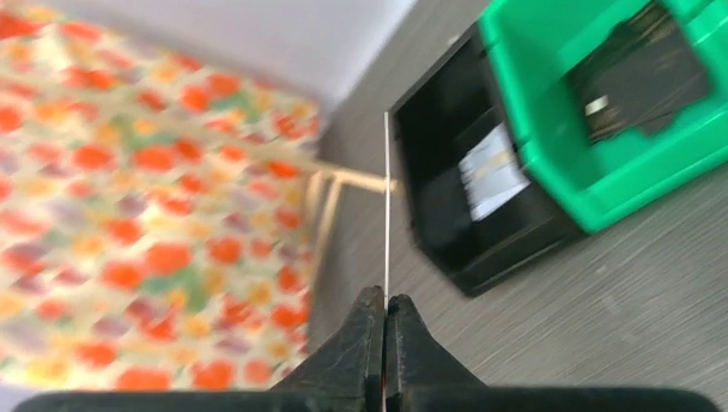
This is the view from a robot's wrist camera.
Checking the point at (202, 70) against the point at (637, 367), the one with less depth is the point at (637, 367).
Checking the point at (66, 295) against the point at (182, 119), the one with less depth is the point at (66, 295).
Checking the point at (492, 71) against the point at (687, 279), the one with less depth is the point at (687, 279).
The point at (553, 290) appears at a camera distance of thirty-seven centimetres.
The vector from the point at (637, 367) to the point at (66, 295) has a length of forty-four centimetres.
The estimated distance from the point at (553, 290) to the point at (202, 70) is forty-eight centimetres.
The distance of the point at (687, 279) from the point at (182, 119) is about fifty-one centimetres.
